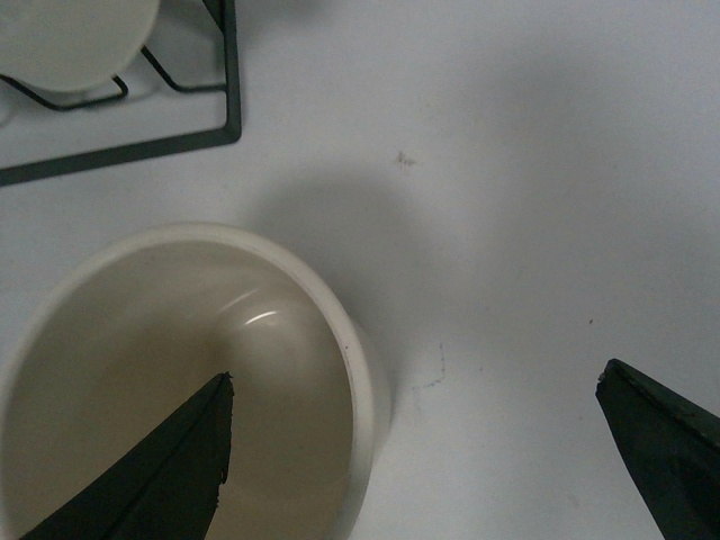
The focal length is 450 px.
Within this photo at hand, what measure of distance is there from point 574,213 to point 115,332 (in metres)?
0.175

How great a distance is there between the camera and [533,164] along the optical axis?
0.629 ft

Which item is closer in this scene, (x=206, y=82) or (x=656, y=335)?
(x=656, y=335)

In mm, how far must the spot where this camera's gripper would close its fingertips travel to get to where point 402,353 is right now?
83

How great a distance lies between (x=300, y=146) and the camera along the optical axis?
21.0cm

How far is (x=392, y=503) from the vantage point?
0.558ft

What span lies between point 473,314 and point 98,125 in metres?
0.204

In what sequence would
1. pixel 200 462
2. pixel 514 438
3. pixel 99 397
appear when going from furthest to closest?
pixel 514 438, pixel 99 397, pixel 200 462

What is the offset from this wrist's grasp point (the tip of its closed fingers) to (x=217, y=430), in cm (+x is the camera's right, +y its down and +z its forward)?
(-3.7, 0.9, -1.0)

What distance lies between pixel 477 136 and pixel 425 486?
0.147 metres

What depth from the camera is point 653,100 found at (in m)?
0.191

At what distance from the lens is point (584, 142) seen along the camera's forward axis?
0.191 meters

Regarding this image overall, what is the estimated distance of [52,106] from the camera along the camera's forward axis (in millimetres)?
218

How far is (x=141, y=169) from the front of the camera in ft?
0.727

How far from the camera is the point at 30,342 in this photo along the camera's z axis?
0.363 feet

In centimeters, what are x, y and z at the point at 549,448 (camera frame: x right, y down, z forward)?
(7.0, 6.4, 16.6)

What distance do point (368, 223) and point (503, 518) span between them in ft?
0.416

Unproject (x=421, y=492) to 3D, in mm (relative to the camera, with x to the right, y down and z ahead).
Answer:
(23, 82, 169)

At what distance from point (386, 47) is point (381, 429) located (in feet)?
0.576

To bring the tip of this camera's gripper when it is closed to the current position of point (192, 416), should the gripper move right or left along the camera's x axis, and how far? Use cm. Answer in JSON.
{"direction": "left", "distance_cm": 3.9}

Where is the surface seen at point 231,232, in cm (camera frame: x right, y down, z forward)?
(-3.2, -1.1, 11.1)

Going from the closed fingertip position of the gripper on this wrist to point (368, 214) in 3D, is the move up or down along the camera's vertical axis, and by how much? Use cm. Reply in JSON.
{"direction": "up", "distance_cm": 4.9}

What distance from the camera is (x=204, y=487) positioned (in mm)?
85

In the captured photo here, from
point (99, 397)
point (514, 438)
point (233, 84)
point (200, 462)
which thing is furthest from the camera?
point (233, 84)

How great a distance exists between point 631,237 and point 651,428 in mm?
119

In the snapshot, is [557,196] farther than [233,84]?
No
